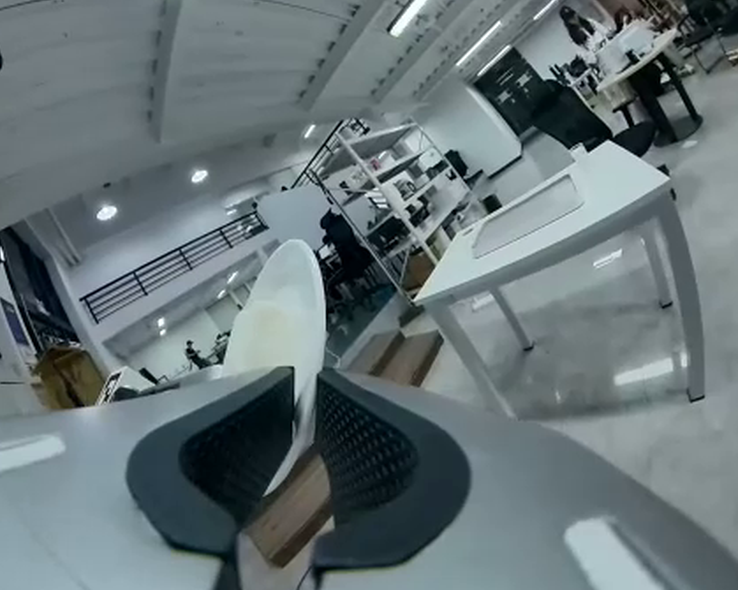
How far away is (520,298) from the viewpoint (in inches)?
58.33

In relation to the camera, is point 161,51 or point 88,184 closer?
point 161,51

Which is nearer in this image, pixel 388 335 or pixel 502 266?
pixel 502 266

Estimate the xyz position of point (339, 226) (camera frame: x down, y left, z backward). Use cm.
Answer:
(-63.6, 26.8, -240.6)

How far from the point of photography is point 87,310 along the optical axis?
11.593ft

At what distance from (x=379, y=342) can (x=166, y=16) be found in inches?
89.63

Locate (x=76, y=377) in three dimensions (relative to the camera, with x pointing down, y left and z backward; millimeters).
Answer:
(606, 1666, -1004)

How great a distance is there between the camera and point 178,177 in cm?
456.9

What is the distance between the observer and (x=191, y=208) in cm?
527.6

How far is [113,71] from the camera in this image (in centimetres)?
62.5

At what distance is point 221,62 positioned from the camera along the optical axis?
1.103 metres

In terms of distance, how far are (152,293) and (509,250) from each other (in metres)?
6.275

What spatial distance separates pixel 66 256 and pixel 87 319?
1391 mm

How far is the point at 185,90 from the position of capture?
1109 millimetres

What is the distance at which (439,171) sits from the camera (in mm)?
2650

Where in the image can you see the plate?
[275,305]

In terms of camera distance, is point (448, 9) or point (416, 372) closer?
point (416, 372)

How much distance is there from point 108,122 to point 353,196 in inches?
74.48
